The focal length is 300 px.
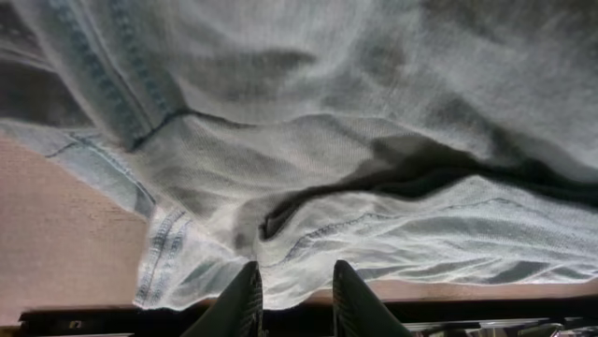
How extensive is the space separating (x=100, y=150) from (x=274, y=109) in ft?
0.192

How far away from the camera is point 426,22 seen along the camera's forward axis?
6.9 cm

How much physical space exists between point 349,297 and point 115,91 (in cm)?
7.7

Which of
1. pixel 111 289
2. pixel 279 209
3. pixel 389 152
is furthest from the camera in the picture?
pixel 111 289

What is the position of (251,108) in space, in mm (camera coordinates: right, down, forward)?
(-13, -17, 85)

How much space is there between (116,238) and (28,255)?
0.059 meters

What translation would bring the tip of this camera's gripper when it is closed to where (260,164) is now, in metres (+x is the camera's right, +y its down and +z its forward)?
(-0.013, -0.035, 0.010)

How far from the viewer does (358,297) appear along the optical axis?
2.73 inches

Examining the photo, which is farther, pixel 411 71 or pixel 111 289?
pixel 111 289

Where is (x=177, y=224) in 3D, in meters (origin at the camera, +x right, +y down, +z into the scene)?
(-0.048, 0.021, 0.118)

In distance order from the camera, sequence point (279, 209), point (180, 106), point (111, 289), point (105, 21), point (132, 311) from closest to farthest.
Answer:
point (105, 21)
point (180, 106)
point (279, 209)
point (111, 289)
point (132, 311)

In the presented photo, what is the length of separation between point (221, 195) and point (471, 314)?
1.155ft

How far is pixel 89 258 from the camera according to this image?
0.583 feet

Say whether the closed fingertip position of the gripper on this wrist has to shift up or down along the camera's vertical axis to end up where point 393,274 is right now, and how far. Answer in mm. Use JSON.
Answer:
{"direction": "down", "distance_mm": 33}

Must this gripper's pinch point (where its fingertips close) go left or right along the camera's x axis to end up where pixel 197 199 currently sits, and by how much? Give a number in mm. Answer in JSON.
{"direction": "left", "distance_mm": 35}

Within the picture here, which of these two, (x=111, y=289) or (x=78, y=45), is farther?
(x=111, y=289)

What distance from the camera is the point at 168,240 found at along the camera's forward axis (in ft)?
0.404

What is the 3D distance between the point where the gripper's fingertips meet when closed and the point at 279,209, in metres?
0.038

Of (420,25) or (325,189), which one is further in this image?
(325,189)

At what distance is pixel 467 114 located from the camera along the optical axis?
0.093m

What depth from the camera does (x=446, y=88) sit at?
0.084 meters

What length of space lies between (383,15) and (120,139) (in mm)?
78

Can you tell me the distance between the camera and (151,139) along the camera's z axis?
9.0 cm

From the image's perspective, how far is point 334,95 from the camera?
0.085 m

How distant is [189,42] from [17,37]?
0.036m

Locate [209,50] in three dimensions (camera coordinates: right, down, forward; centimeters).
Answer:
(-2.2, -2.9, 7.3)

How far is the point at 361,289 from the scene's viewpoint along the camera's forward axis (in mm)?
73
